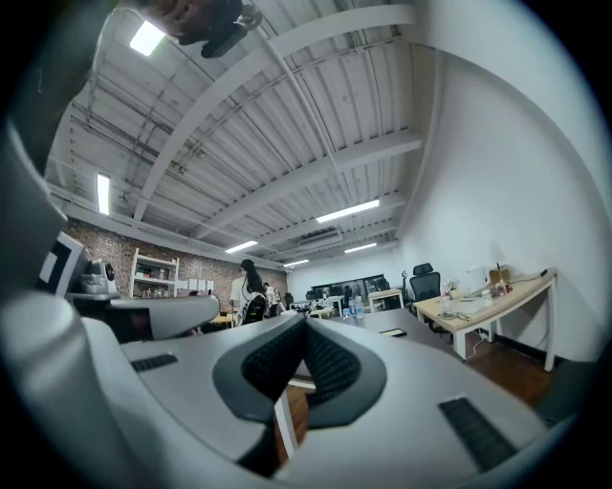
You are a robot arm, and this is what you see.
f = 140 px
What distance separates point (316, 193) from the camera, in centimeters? 294
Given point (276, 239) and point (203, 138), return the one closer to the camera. point (203, 138)
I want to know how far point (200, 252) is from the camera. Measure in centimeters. 378
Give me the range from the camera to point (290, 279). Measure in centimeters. 576
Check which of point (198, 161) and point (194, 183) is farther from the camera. point (194, 183)
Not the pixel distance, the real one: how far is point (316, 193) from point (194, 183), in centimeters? 240
